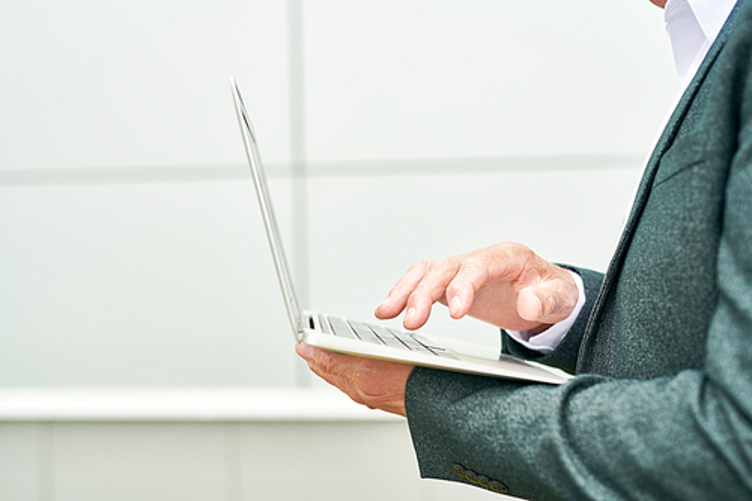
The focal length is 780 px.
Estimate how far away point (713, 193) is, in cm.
46.7
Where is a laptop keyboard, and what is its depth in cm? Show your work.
Position in the image: (381, 336)
Edges: (319, 321), (456, 357)
Apparent size = √((456 − 319)² + (357 − 321)²) = 142 px
True size ≈ 11.1 cm
Depth = focal length × true size ÷ apparent size = 780 × 11.1 ÷ 142 = 61.0 cm
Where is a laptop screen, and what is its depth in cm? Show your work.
Position in the image: (266, 212)
Edges: (230, 77), (300, 336)
Apparent size = √((300 − 230)² + (336 − 77)²) = 268 px
True size ≈ 19.8 cm
Depth = focal length × true size ÷ apparent size = 780 × 19.8 ÷ 268 = 57.6 cm
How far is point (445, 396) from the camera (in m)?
0.50
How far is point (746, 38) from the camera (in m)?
0.47
